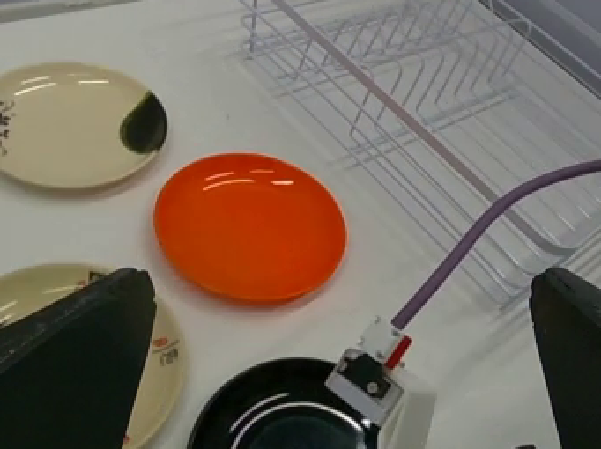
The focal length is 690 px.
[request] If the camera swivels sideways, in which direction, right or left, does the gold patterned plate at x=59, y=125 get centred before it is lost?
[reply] Left
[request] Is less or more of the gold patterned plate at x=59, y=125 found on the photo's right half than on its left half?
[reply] Less
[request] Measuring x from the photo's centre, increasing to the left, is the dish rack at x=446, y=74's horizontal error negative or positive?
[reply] Negative
